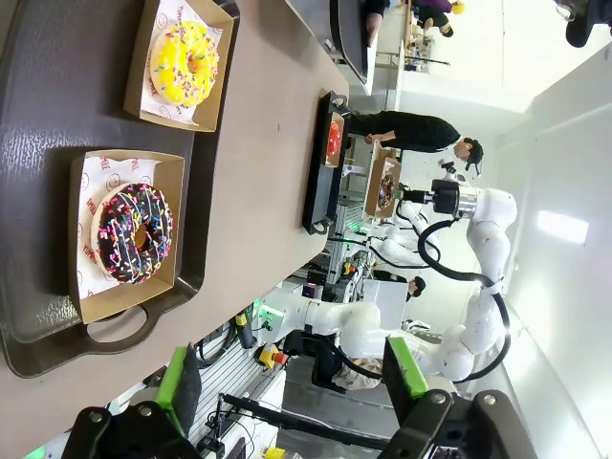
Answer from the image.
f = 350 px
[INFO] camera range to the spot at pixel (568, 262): 2.48 metres
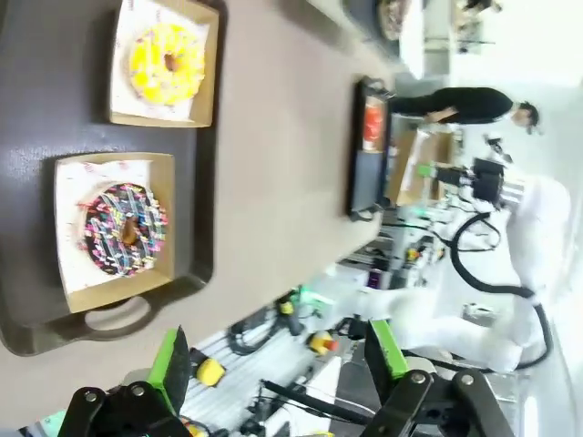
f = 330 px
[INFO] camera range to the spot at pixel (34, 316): 0.25 metres
